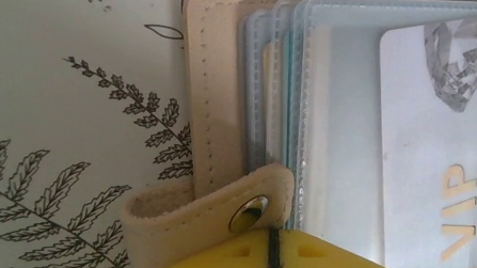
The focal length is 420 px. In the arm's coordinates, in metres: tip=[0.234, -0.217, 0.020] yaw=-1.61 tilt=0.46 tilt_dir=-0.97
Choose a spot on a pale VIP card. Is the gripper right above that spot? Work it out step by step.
Pale VIP card: at (464, 81)
Where the gripper would land: (259, 233)
Gap right in the picture: about 0.051 m
Gap up in the picture: about 0.036 m
Picture right, in the arm's axes = (cos(yaw), sin(yaw)) = (cos(-1.61), sin(-1.61)) = (-0.039, -0.999)
Picture up, in the arm's axes = (-sin(yaw), cos(yaw)) = (0.999, -0.039)
Move = gap right * picture right + gap up * picture up = 0.051 * (-0.039, -0.999) + 0.036 * (0.999, -0.039) = (0.034, -0.052) m
Target = tip + move = (0.234, -0.217) + (0.034, -0.052) = (0.268, -0.269) m
Distance to move = sqrt(0.034^2 + (-0.052)^2) = 0.062 m
Lined up (within 0.02 m)? 0.062 >= 0.02, so no
